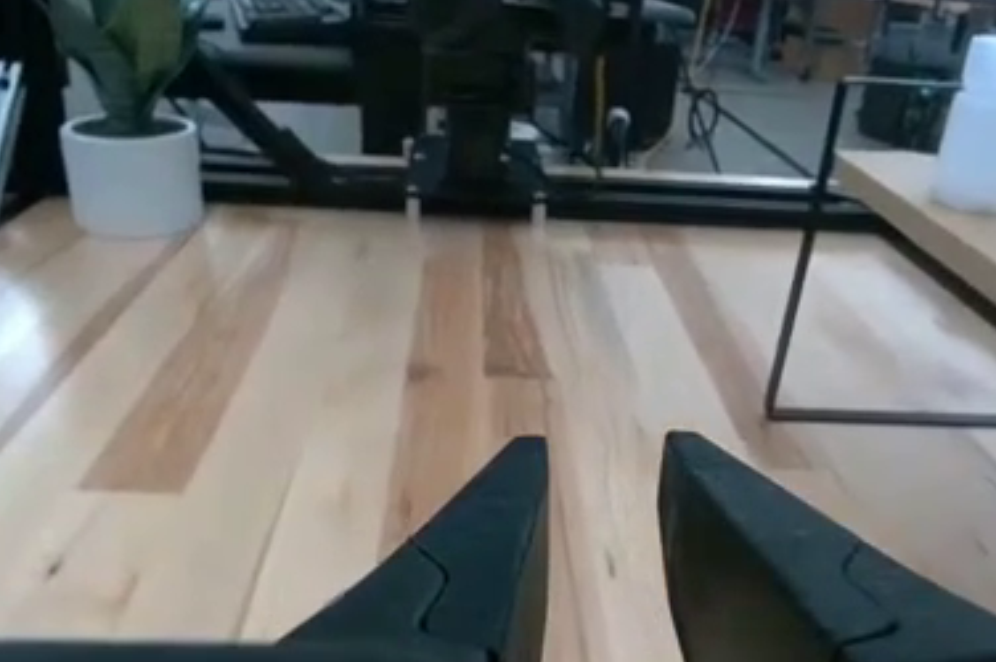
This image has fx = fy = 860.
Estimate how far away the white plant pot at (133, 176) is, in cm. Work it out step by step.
Actual size ≈ 10.1 cm
Opposite edges: (67, 177), (199, 177)
Apparent size = 199 - 67 = 132 px
Depth = focal length · actual size / apparent size = 860 · 10.1 / 132 = 65.8 cm
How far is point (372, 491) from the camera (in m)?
0.358
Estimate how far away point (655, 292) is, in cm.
57.0
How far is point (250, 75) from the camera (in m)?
1.354
